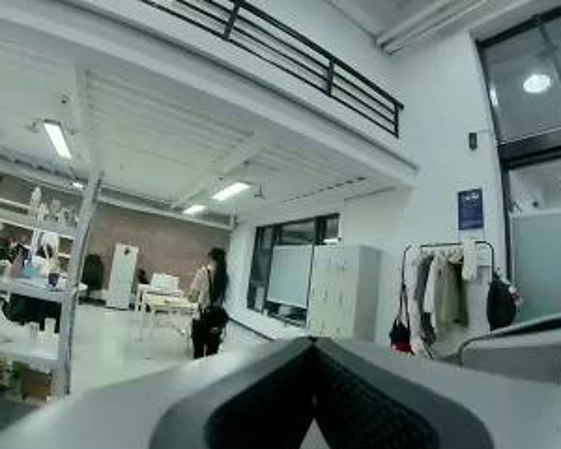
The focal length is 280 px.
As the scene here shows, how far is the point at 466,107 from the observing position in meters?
2.96

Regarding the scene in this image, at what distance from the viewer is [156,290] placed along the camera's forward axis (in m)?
5.12

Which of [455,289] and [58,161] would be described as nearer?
[58,161]

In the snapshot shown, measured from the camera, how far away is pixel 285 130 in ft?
8.20

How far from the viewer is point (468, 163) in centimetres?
285.2

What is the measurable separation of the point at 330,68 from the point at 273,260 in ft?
14.93

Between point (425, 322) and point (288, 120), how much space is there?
249.6cm

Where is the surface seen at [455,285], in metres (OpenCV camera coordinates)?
(1.706, 0.628, 2.459)

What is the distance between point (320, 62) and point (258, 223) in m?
4.34

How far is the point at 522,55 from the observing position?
260.5 cm

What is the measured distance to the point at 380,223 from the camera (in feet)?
12.63

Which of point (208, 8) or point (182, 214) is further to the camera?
point (182, 214)

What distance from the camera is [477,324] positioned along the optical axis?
8.031 ft

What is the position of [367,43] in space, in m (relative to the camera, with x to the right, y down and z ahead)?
(1.326, -2.856, 3.812)

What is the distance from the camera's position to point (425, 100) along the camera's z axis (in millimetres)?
3501

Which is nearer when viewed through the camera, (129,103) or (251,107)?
(251,107)

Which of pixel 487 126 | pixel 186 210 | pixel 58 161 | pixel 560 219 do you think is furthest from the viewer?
pixel 186 210

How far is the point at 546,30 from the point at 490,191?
2486 millimetres

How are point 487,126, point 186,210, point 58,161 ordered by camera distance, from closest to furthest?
point 58,161 < point 487,126 < point 186,210

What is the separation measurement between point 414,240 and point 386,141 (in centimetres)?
130.1

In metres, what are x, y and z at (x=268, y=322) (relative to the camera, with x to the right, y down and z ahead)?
(-0.289, 2.169, 6.131)

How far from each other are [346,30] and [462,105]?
80.27 inches

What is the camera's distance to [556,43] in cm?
215.6
